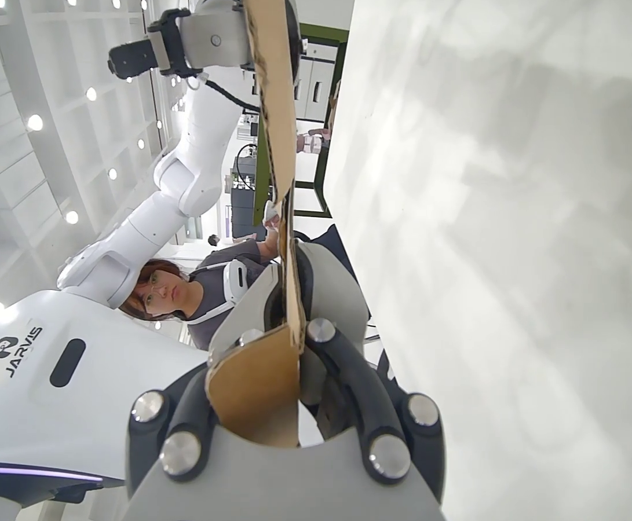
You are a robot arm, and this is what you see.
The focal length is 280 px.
Camera distance of point 133,120?
Relative to the camera, point 133,120 sits at a depth of 5.422 m.
Point 105,127 — depth?
Seen from the camera, point 105,127 lies at a depth of 4.643 m.
Is point 149,338 or is point 398,439 the farther one from the camera?
In terms of distance to the camera, between point 149,338 and point 398,439 the larger belongs to point 149,338.
How far off is point 134,37 from whoever took this picture?
Point 134,37 sits 5.160 m from the camera.
Find the distance between point 134,37 and point 483,260.
Taking depth into account, point 134,37 and point 483,260 are 7.804 m apart.
How far is point 412,444 from me, looking through this camera?
Seen from the camera, point 412,444 lies at a depth of 0.063 m.
What distance separates point 398,439 from point 105,127?
Point 398,439 and point 105,127 sit about 6.492 m from each other.
Determine whether point 483,260 is located at a distance greater than 0.58 m from the camera.
No.
